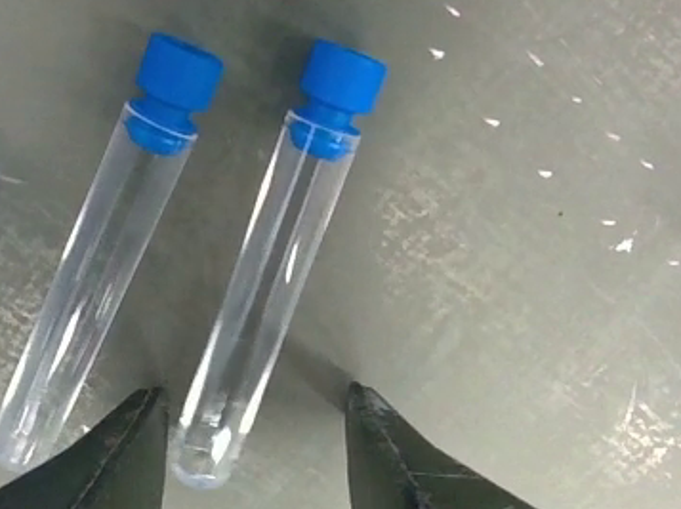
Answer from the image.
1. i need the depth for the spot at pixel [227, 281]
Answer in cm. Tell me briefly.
14 centimeters.
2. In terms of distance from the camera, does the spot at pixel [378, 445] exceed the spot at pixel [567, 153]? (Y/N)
N.
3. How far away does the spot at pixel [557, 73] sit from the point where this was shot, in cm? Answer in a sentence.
It's 14 centimeters away.
